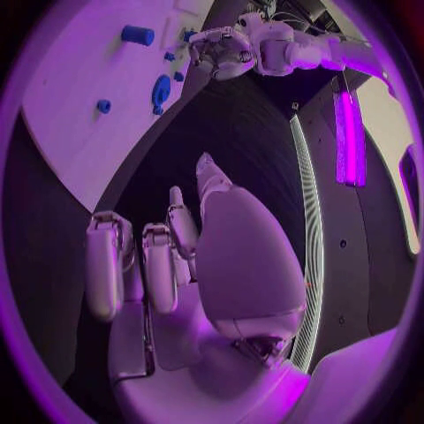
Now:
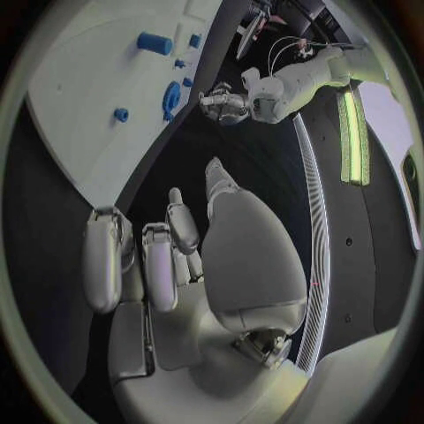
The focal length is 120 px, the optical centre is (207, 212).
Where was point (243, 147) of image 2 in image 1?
[237, 145]
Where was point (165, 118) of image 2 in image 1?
[155, 112]
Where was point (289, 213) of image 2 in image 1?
[282, 213]
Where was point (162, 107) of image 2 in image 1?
[151, 100]
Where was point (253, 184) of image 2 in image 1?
[247, 182]
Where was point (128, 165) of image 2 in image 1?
[115, 158]
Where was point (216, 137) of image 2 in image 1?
[210, 134]
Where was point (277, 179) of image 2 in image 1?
[271, 179]
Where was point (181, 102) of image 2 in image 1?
[173, 97]
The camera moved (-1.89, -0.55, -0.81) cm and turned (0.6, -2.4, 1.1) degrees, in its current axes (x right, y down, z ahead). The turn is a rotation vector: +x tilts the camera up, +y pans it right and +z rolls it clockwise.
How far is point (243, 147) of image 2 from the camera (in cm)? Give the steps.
Same point in image 1: (237, 145)
Lens distortion: too large to triangulate
Depth ≈ 92.4 cm
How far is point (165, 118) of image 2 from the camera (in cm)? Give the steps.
Same point in image 1: (155, 112)
Lens distortion: too large to triangulate
Depth ≈ 26.1 cm
